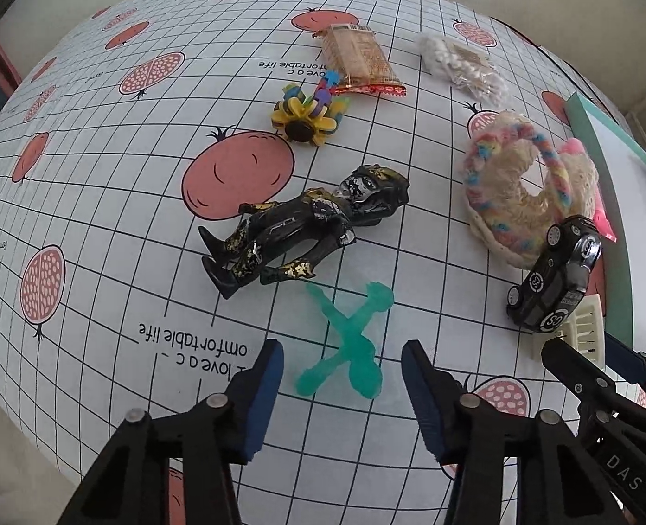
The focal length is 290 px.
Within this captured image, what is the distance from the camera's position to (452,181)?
0.168 m

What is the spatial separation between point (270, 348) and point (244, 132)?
0.464ft

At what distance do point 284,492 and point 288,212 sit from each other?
14.4 cm

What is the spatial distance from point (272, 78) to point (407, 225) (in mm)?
157

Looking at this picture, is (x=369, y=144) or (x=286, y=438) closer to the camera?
(x=286, y=438)

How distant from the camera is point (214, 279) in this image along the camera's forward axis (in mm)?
117

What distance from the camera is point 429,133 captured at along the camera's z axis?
179 millimetres

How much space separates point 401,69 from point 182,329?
0.841 feet

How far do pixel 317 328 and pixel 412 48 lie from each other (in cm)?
27.2

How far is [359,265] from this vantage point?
0.492 ft

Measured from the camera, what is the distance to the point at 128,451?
51 mm

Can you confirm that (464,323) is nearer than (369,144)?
Yes

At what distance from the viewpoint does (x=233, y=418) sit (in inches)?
2.76

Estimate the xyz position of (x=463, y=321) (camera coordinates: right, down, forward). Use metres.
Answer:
(0.078, 0.033, 0.143)

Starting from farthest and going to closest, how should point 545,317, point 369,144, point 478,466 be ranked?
point 369,144 → point 545,317 → point 478,466

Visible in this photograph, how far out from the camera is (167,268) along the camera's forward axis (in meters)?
0.145

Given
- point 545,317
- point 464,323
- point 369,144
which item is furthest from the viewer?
point 369,144

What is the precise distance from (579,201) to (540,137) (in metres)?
0.042

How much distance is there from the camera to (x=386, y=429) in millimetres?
126

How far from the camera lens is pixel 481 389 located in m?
0.132

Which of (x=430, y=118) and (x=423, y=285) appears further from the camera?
(x=430, y=118)

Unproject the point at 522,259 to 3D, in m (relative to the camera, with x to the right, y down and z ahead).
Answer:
(0.113, -0.003, 0.134)

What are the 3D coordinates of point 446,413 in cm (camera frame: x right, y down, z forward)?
(3.5, 4.4, 6.8)
